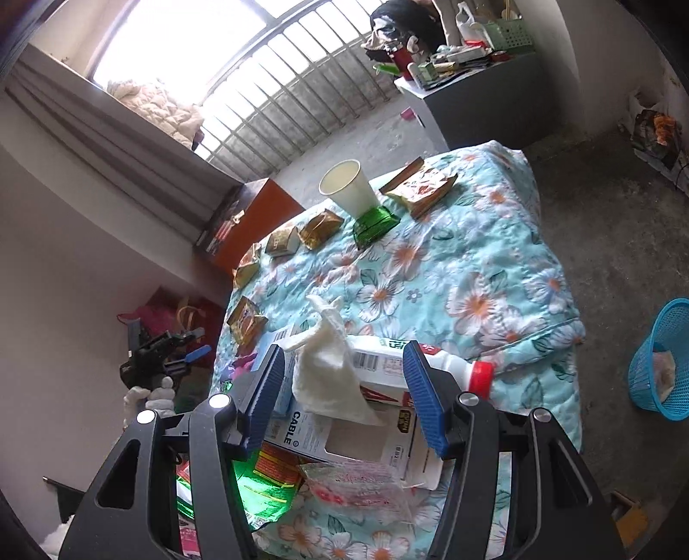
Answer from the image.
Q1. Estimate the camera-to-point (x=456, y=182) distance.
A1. 34.0 cm

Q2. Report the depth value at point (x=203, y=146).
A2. 197.0 cm

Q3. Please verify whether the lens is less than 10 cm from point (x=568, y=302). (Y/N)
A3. N

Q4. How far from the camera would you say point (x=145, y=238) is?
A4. 110.2 cm

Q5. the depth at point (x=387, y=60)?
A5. 108.1 cm

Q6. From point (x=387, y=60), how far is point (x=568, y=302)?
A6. 155.6 cm

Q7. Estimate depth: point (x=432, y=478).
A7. 19.2 cm

